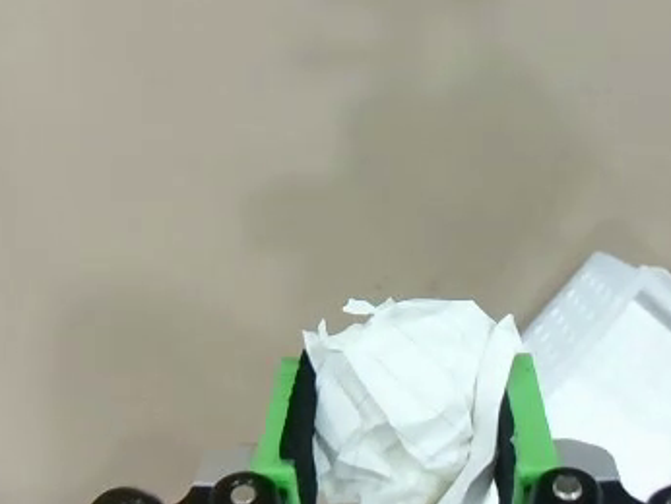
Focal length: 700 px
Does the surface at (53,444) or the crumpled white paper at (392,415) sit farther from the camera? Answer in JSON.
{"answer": "surface at (53,444)"}

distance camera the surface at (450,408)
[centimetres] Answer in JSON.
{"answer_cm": 13.4}

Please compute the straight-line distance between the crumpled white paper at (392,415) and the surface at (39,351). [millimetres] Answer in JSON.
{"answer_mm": 287}

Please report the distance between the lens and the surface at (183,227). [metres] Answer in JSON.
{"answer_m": 0.341}

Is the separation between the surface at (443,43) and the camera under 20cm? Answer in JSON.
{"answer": false}

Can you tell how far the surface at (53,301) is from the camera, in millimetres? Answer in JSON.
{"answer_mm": 353}

